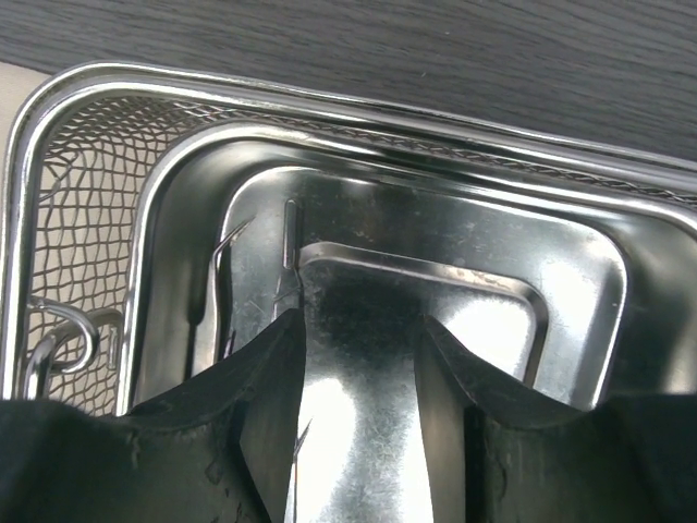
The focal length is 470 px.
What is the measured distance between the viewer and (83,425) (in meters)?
0.04

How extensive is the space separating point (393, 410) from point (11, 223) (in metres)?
0.13

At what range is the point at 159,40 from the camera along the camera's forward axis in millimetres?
168

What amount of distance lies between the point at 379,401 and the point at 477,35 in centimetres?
13.2

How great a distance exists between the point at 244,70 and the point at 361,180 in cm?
5.7

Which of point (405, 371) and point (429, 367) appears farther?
point (405, 371)

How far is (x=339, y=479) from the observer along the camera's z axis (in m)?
0.17

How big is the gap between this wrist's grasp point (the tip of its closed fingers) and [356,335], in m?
0.02

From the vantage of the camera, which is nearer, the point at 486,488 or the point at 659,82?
the point at 486,488

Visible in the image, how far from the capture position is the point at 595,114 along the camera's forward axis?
15.9 centimetres

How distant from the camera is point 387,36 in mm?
162

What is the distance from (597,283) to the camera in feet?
0.53

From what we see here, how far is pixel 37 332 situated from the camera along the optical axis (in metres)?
0.11

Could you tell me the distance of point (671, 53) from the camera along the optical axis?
15.5cm

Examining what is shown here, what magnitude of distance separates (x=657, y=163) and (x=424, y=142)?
4.8cm

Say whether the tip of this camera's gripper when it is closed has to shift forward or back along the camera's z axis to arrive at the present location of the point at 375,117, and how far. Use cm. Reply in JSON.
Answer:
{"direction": "back", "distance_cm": 5.2}

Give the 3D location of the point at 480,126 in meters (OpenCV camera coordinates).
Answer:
(0.027, -0.028, 0.096)

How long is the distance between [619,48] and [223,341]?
171 millimetres

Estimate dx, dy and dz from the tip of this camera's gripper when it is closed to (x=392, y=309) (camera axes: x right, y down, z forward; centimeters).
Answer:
(1.3, -0.3, 1.6)

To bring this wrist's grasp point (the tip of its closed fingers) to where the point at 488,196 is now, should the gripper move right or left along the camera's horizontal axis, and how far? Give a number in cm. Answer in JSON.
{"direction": "right", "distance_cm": 4.4}

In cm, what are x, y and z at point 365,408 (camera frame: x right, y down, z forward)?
(0.6, 5.3, 16.9)

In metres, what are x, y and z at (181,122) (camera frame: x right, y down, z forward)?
(-0.041, -0.034, 0.119)

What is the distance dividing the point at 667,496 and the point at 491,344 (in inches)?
5.50

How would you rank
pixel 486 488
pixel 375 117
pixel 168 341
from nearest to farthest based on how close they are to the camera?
pixel 486 488 → pixel 375 117 → pixel 168 341

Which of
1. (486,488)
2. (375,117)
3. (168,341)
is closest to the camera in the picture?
(486,488)

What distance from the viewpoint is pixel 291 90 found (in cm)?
9.7

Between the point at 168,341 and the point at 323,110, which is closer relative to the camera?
the point at 323,110
